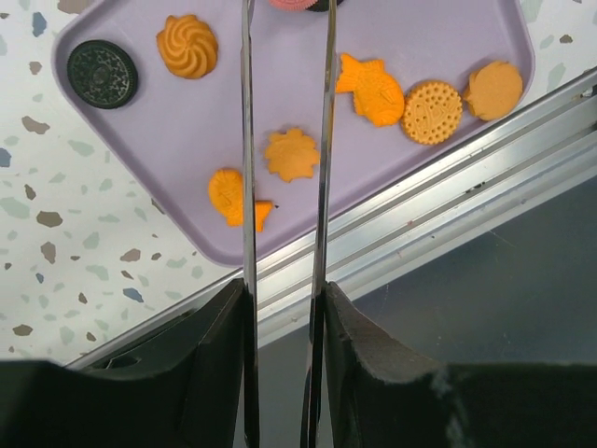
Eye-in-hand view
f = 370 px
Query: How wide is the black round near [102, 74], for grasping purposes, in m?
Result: 0.047 meters.
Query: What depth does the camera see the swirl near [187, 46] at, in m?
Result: 0.249 meters.
